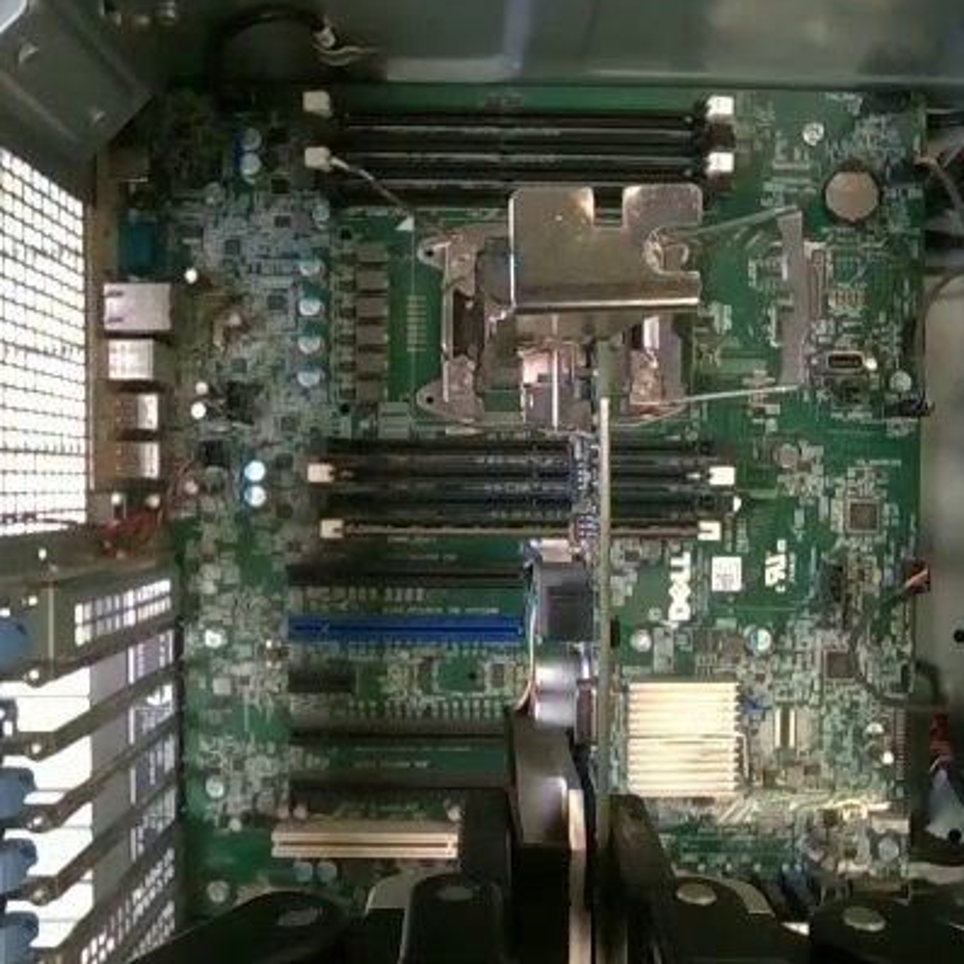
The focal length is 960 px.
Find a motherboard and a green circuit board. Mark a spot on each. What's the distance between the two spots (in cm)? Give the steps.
Motherboard: at (502, 488), depth ≈ 36.1 cm
Green circuit board: at (739, 614), depth ≈ 36.5 cm
Offset in the image plane ≈ 10.3 cm
Depth offset = 36.5 - 36.1 = 0.4 cm
Total distance = sqrt(offset in the image plane^2 + depth offset^2) = sqrt(10.3^2 + 0.4^2) = 10.3 cm
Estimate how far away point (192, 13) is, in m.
0.31
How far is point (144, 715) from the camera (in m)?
0.33
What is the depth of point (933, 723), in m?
0.37
